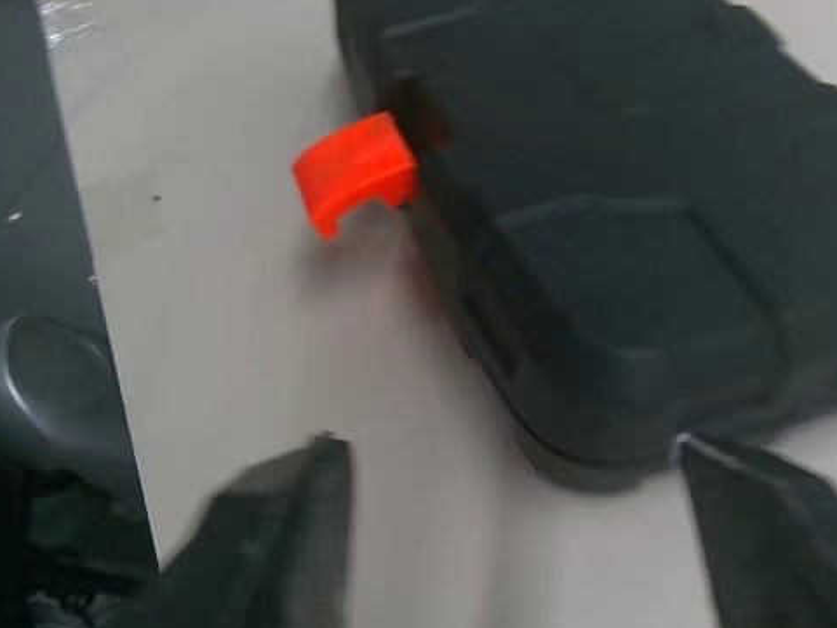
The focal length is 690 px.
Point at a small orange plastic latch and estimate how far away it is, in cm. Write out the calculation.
Pixel: (361, 164)
Opposite edges: (303, 198), (408, 148)
Span in pixels = sqrt((408 - 303)^2 + (198 - 148)^2) = 116 px
Real span ≈ 3.6 cm
Distance = focal length * real span / span in pixels = 690 * 3.6 / 116 = 21.4 cm
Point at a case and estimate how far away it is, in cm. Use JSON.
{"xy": [674, 237], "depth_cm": 17.7}
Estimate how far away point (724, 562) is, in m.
0.085
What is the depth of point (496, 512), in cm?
20.1
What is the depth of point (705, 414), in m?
0.168
